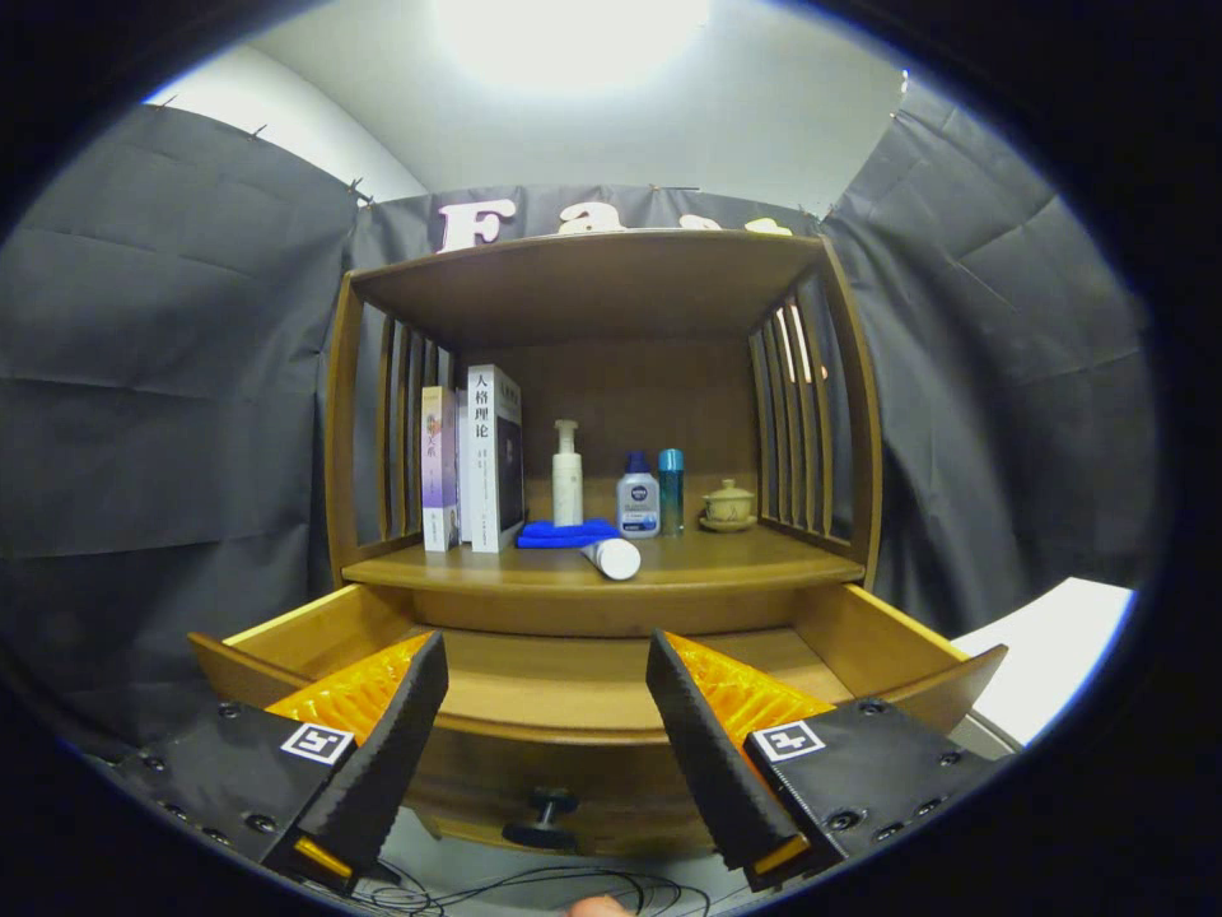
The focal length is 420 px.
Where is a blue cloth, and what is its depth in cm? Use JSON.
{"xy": [540, 536], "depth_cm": 54.2}
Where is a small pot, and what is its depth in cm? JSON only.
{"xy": [727, 504], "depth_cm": 57.0}
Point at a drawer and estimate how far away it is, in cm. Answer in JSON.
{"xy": [507, 753], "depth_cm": 15.7}
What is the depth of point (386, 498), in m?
0.502
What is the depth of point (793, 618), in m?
0.419
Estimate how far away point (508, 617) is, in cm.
47.6
